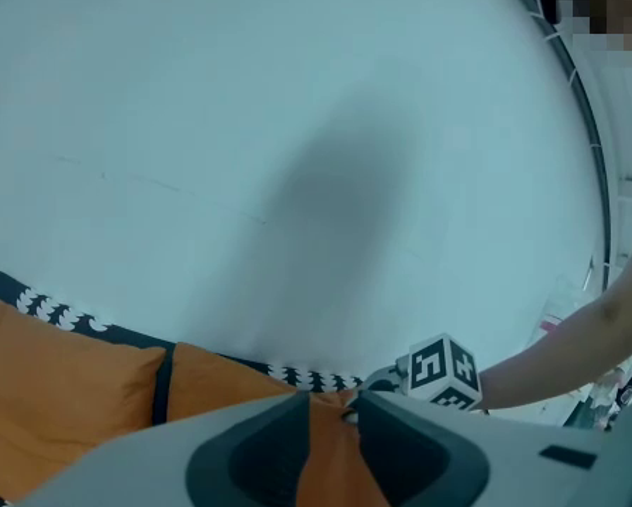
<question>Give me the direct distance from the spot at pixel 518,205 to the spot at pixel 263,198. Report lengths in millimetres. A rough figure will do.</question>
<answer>850 mm</answer>
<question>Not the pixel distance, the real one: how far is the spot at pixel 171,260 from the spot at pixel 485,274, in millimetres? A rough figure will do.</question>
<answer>869 mm</answer>
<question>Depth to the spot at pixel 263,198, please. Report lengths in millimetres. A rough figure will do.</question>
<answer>396 mm</answer>
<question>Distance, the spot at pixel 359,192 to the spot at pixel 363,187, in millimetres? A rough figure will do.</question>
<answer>16 mm</answer>
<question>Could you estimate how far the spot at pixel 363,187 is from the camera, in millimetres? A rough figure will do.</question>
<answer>440 mm</answer>
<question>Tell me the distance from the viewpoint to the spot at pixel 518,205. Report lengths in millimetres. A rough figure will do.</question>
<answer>590 mm</answer>
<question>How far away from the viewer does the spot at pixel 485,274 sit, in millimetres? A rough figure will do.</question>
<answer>588 mm</answer>
